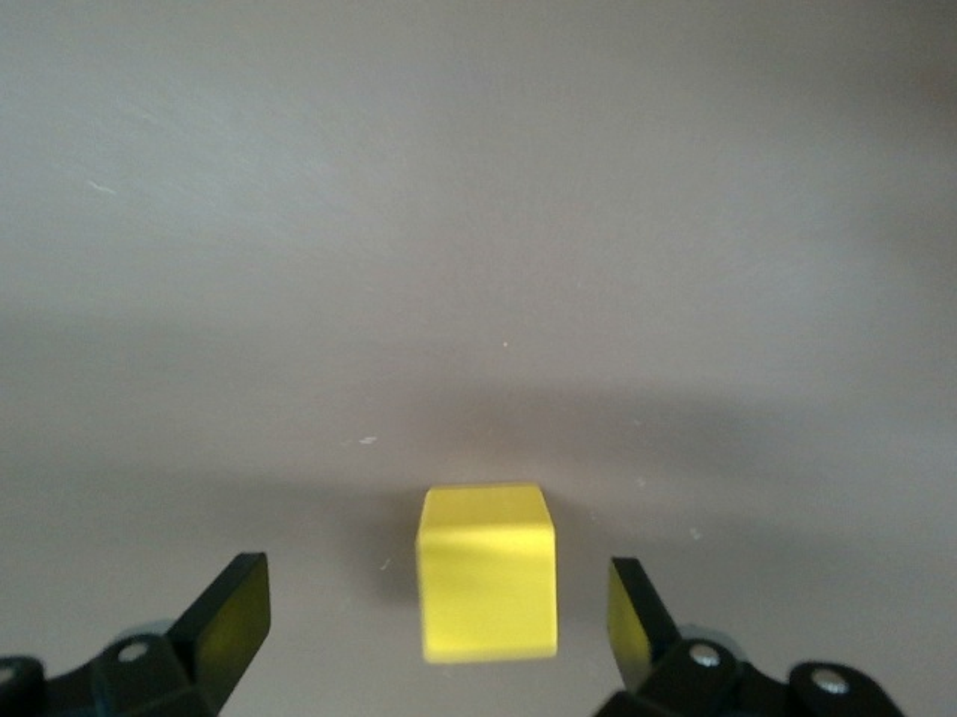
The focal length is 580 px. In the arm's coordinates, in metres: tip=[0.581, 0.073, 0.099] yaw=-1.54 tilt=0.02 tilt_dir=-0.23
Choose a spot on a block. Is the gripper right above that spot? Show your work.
Block: pixel (486, 537)
Where the gripper would land: (455, 473)
Gap right in the picture: about 0.013 m
Gap up in the picture: about -0.008 m
Picture right, in the arm's axes = (cos(yaw), sin(yaw)) = (cos(-1.54), sin(-1.54)) = (0.031, -1.000)
Picture up, in the arm's axes = (-sin(yaw), cos(yaw)) = (1.000, 0.031)
Move = gap right * picture right + gap up * picture up = 0.013 * (0.031, -1.000) + (-0.008) * (1.000, 0.031) = (-0.008, -0.013) m
Goal = tip + move = (0.581, 0.073) + (-0.008, -0.013) = (0.573, 0.060) m
Distance to move = sqrt((-0.008)^2 + (-0.013)^2) = 0.015 m
Lined up (within 0.02 m)? 0.015 < 0.02, so yes
